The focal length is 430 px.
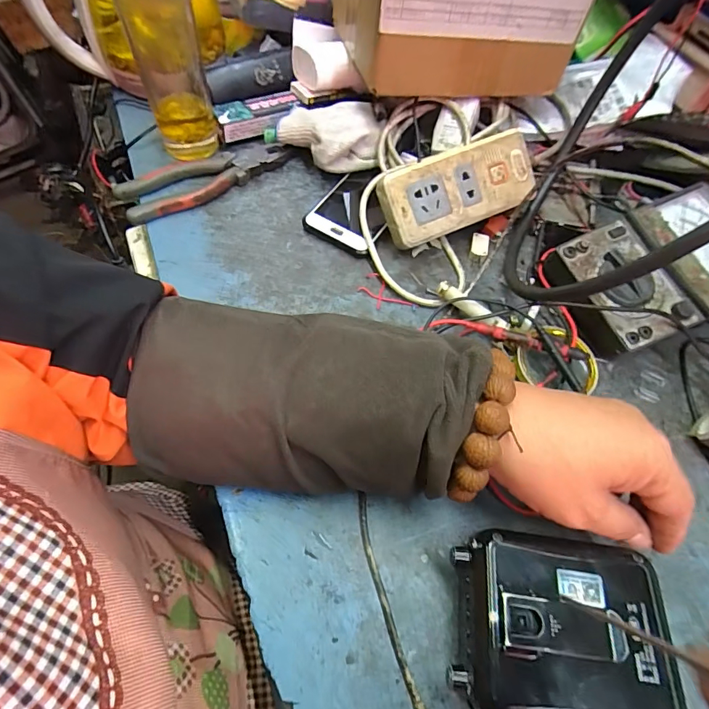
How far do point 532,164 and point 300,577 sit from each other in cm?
41.1

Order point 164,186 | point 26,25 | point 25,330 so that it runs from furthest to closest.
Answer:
point 26,25 > point 164,186 > point 25,330

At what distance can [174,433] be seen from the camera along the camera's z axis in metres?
0.247

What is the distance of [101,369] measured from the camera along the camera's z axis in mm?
235

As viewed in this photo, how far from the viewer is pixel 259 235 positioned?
42.2 cm

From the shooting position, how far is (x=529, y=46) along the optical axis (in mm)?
403

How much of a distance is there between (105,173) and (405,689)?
644 mm

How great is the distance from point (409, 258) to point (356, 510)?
245mm

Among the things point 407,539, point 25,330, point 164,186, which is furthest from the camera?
point 164,186

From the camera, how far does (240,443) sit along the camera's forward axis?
245 mm

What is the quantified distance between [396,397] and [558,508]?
109 mm

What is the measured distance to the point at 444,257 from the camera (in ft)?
1.404

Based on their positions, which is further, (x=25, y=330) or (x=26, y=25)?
(x=26, y=25)

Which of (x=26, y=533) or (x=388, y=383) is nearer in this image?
(x=26, y=533)

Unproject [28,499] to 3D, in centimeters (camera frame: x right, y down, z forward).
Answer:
(-13.5, 6.0, 17.6)

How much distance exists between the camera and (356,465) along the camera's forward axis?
240 millimetres

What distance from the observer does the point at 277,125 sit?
46.4cm

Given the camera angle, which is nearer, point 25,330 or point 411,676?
point 25,330

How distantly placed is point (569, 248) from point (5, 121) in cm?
177.5

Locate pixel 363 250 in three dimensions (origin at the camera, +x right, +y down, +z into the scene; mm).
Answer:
(9, -101, 412)

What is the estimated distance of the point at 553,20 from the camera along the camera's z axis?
39.1 cm

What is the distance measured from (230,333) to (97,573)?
135mm

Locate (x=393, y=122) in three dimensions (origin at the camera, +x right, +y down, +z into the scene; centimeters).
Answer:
(4.0, -23.9, 44.0)
